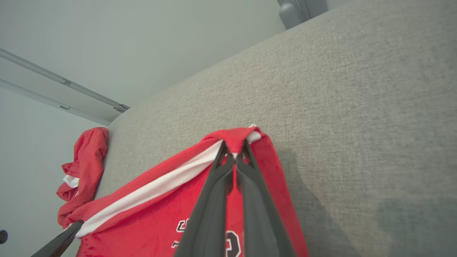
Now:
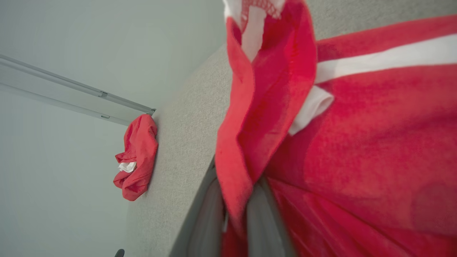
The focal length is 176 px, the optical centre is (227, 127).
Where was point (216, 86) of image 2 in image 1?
[162, 135]
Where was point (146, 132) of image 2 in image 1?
[93, 154]
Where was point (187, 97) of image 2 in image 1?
[138, 131]
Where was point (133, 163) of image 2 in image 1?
[78, 180]
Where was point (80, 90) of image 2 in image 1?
[40, 74]
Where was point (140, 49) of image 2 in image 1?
[109, 47]
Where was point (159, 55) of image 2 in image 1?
[130, 57]
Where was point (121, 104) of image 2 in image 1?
[85, 94]
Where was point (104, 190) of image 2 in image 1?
[53, 187]
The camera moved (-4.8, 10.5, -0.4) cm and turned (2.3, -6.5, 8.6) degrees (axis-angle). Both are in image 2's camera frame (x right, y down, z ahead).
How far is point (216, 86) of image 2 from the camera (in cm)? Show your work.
Same point in image 1: (162, 135)
Lens distortion: small
With the camera's turn undone = (162, 135) rotated by (-2.3, 6.5, -8.6) degrees = (186, 150)
Disparity in y = 150 - 86 = 64 px
Pixels from centre = 150 - 127 = 23 px
Depth = (focal length × move down - pixels from centre × move ahead) / disparity = (176 × 10.5 - 23 × (-0.4)) / 64 = (1848 - (-9.2)) / 64 = 1857.2 / 64 = 29.0 cm
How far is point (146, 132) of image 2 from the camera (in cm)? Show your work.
Same point in image 1: (93, 154)
Lens distortion: small
With the camera's turn undone = (93, 154) rotated by (-2.3, 6.5, -8.6) degrees = (127, 176)
Disparity in y = 176 - 132 = 44 px
Pixels from centre = 176 - 127 = 49 px
Depth = (focal length × move down - pixels from centre × move ahead) / disparity = (176 × 10.5 - 49 × (-0.4)) / 44 = (1848 - (-19.6)) / 44 = 1867.6 / 44 = 42.4 cm
